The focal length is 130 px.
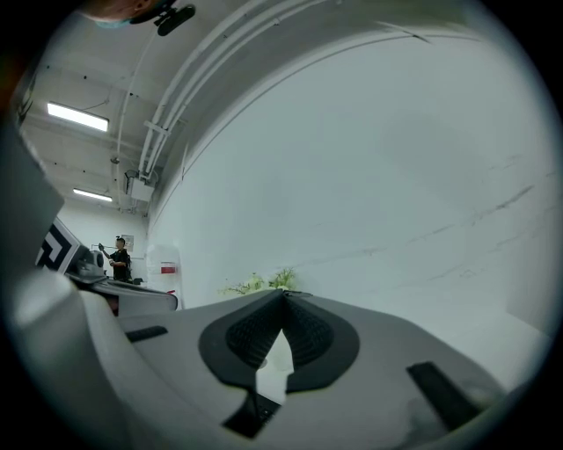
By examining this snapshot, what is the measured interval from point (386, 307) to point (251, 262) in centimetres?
53.7

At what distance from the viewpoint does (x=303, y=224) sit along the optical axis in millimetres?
477

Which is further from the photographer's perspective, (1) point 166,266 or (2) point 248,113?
(1) point 166,266

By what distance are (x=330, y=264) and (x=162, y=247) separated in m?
1.558

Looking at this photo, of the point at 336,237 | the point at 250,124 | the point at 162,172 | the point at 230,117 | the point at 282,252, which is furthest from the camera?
the point at 162,172

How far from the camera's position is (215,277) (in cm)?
72.8

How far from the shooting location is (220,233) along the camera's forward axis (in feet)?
2.486

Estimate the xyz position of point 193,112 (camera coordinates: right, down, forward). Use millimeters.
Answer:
(-1803, -2248, 1911)

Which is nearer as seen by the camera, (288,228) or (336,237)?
(336,237)

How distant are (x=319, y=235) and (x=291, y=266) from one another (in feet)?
0.504

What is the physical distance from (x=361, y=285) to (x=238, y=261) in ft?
1.761

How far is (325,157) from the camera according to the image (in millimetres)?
469

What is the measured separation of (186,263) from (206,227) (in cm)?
49.2

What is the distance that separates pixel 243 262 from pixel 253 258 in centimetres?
7.6

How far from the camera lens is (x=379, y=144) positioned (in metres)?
0.361

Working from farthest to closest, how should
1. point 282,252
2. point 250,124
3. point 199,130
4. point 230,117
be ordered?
point 199,130 > point 230,117 > point 250,124 > point 282,252

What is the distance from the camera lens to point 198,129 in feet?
5.672

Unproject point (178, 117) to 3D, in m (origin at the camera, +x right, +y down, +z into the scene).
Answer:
(-1.460, -1.497, 1.268)

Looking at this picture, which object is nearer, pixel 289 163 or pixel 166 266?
pixel 289 163

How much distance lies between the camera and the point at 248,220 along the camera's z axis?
63.6 centimetres

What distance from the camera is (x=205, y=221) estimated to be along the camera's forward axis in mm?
896

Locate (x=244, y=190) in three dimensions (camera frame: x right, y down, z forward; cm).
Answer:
(-20.7, -18.2, 69.4)

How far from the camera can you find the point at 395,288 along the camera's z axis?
0.930ft
